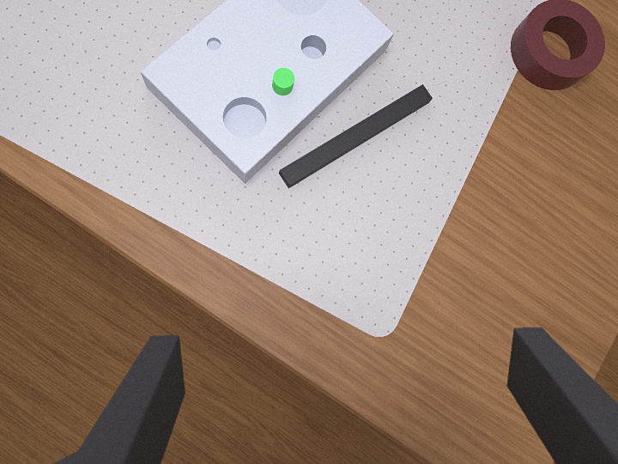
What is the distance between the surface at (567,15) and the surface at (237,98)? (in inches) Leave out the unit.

9.1

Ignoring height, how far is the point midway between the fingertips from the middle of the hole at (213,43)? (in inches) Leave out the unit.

7.2

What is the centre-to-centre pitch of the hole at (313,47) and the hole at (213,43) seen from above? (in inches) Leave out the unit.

2.4

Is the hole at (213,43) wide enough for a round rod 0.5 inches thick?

no

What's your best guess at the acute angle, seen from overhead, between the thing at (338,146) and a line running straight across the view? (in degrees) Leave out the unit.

34

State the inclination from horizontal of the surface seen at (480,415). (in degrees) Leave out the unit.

0

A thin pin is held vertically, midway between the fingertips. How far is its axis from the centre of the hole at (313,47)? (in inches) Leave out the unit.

7.0

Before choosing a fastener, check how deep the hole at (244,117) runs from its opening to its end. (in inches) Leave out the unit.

0.4

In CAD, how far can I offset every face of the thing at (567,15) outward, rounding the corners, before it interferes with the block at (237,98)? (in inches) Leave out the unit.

3.5

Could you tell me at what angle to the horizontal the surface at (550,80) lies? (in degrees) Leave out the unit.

90

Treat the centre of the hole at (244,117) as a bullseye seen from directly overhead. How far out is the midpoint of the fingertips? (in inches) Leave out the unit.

5.2

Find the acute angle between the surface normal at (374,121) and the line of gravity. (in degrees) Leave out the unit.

0

